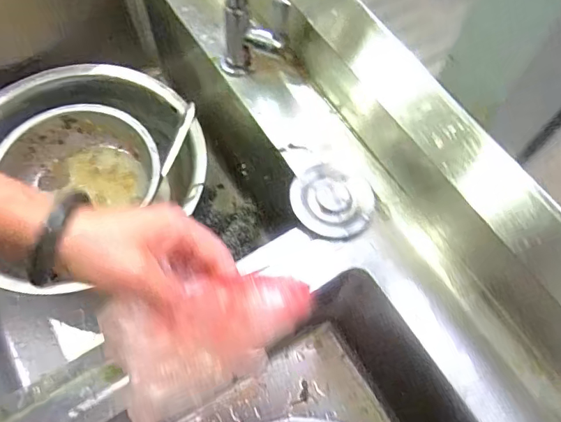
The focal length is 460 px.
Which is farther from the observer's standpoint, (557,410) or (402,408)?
(402,408)

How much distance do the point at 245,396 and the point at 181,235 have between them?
0.403 m

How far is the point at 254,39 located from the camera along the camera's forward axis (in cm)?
52.0

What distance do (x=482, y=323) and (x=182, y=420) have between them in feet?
1.348

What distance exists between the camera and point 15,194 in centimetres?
29.5

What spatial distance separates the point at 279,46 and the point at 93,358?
0.370 metres

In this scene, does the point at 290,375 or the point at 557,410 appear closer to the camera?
the point at 557,410

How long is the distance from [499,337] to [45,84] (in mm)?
735

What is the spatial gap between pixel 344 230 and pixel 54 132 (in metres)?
0.562

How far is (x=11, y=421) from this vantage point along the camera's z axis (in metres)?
0.391

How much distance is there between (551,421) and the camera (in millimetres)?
410

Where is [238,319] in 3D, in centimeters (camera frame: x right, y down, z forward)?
(-2.5, 6.5, 27.8)

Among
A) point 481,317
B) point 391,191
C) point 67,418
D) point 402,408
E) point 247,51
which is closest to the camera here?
point 67,418

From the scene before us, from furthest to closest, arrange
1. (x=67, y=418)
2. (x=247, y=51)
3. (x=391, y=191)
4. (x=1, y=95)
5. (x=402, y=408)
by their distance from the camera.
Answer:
(x=1, y=95)
(x=402, y=408)
(x=247, y=51)
(x=391, y=191)
(x=67, y=418)

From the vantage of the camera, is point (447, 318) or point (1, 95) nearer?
point (447, 318)

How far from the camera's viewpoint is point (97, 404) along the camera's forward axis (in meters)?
0.400

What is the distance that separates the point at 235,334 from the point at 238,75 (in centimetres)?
37.0

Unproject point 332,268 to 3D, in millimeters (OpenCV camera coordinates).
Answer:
(52, 58, 464)

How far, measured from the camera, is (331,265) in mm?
465

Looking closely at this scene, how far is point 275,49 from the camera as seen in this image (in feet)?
1.699

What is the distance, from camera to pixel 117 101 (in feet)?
2.519

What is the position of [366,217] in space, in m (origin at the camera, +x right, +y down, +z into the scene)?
(0.089, 0.007, 0.480)

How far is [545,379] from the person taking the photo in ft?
1.375
